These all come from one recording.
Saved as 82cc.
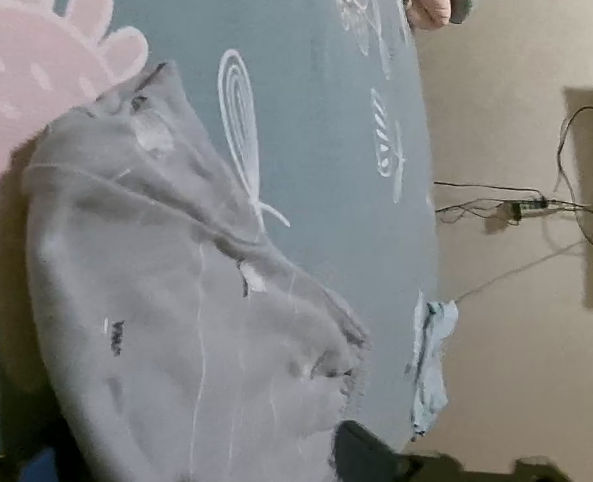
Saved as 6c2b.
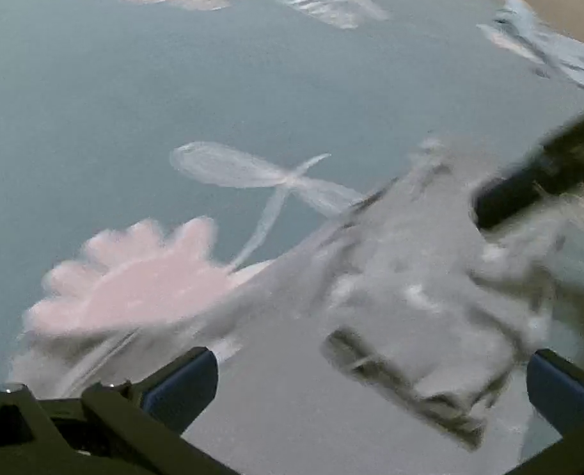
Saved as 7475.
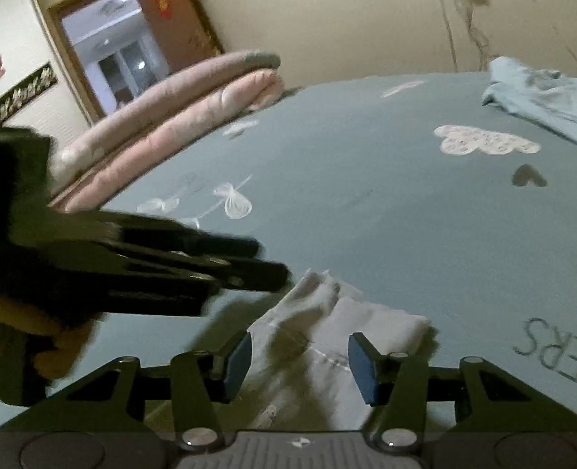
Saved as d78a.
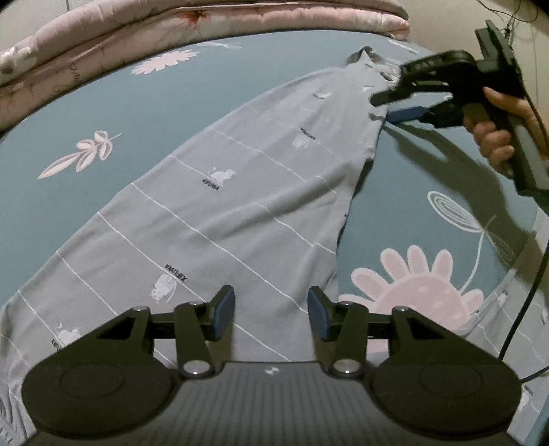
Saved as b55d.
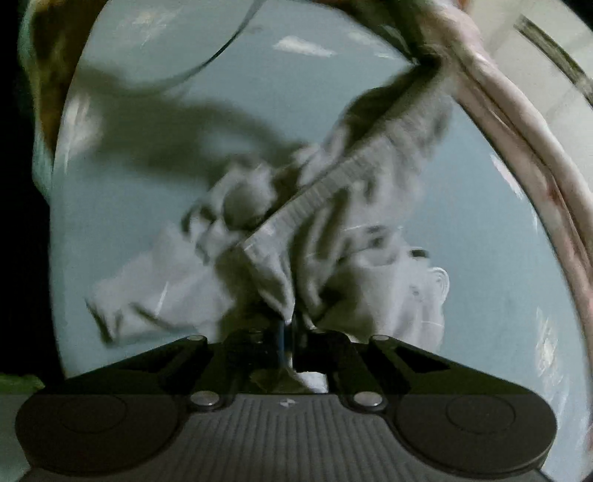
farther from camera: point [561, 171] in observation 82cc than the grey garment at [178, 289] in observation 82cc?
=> Yes.
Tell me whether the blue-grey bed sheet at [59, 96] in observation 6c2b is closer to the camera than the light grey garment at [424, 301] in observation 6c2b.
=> No.
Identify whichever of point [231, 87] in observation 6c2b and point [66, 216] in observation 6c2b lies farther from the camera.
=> That's point [231, 87] in observation 6c2b.
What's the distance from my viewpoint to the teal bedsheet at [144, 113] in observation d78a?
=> I'd estimate 11.2 in.
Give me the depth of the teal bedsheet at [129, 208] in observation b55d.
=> Maybe 7.9 in.
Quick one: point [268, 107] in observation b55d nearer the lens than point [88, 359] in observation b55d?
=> No.
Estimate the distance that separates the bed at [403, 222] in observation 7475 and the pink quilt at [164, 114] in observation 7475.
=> I'd say 31.5 in.
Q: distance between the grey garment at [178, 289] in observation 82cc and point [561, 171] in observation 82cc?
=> About 67.2 in apart.
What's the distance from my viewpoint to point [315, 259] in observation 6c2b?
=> About 11.0 in.
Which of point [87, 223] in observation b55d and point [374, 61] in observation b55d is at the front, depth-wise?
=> Point [87, 223] in observation b55d is closer.
